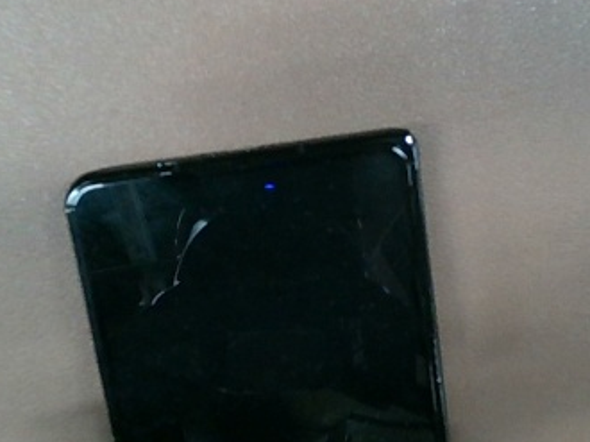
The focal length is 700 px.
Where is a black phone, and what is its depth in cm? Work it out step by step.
Location: (260, 289)
Edges: (110, 413), (440, 377)
Apparent size = sqrt((440 - 110)^2 + (413 - 377)^2) = 332 px
Real size: about 7.0 cm
Depth = focal length * real size / apparent size = 700 * 7.0 / 332 = 14.8 cm
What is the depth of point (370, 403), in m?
0.148
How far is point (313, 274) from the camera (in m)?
0.141
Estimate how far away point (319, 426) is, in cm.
14.9
